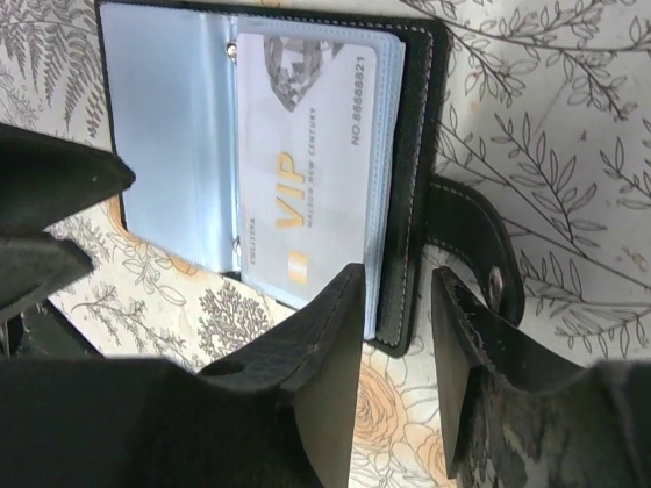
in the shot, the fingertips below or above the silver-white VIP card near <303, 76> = Below.
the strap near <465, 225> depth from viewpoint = 14.1 cm.
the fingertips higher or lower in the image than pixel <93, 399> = Higher.
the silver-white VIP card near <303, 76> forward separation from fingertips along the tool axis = 4.6 cm.
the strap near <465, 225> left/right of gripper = Right.
